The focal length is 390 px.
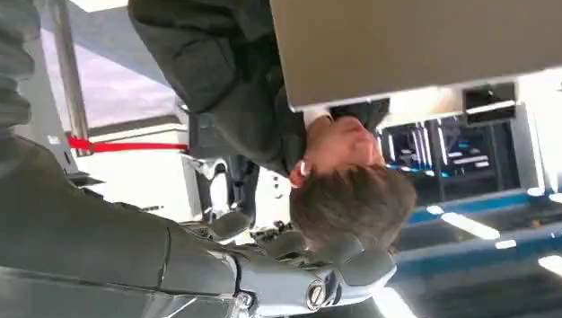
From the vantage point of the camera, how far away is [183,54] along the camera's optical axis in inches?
23.35

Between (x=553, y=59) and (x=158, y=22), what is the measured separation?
496mm

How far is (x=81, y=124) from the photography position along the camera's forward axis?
1.900 meters

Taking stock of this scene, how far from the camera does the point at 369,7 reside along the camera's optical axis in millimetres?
358

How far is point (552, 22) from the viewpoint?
343mm

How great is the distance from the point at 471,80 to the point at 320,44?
0.138m

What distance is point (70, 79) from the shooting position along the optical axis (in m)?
1.873

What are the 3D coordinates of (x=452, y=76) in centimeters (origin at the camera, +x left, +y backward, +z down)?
(-15.1, -33.3, -7.2)

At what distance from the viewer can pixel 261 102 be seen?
660 mm

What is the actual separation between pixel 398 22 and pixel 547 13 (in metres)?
0.140

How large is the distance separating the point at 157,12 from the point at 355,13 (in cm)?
33.6

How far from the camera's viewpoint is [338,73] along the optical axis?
340mm

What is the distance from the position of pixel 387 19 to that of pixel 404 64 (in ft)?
0.160

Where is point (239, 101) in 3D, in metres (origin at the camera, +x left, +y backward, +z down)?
(0.069, -0.648, -0.095)

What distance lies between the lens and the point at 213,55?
602mm

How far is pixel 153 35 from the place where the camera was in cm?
57.2

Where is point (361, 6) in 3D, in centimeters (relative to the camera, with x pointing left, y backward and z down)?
(-7.6, -35.9, -14.4)

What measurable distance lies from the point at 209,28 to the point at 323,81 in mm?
327
